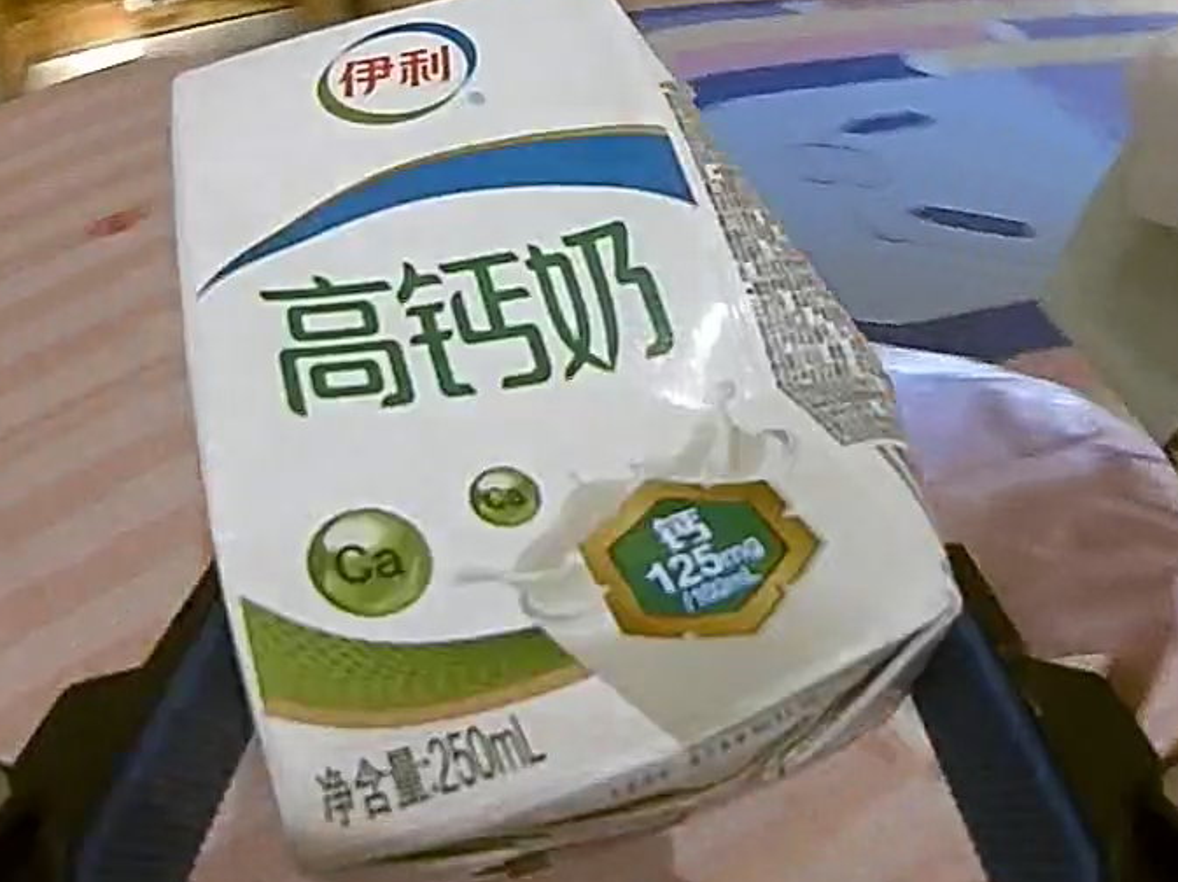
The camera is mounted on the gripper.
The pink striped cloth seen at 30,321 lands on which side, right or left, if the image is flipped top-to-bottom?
left

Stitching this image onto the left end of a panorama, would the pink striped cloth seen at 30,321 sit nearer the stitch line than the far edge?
no

